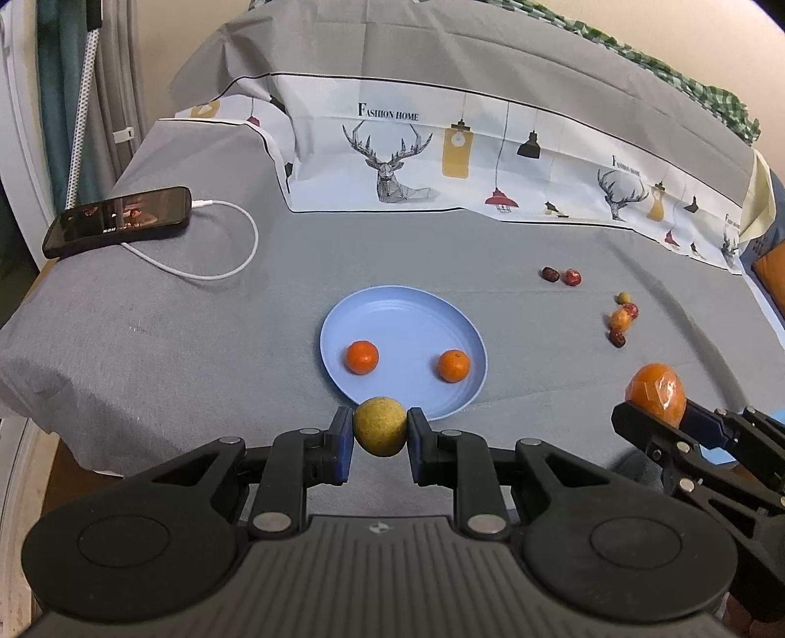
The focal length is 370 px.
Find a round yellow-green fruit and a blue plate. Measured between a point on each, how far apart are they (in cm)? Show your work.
Round yellow-green fruit: pixel (380, 417), depth ≈ 13.0 cm
Blue plate: pixel (410, 324), depth ≈ 46.5 cm
Difference across the image ≈ 5.1 cm
Depth difference = 46.5 − 13.0 = 33.5 cm
Straight-line distance = √(difference across the image² + depth difference²) = √(5.1² + 33.5²) = 33.9 cm
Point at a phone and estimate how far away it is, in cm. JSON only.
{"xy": [153, 213], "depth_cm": 28.8}
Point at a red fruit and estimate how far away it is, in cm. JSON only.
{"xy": [570, 278], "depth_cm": 58.2}
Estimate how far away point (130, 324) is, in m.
0.236
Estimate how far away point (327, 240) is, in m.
0.566
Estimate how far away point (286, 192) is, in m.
0.591
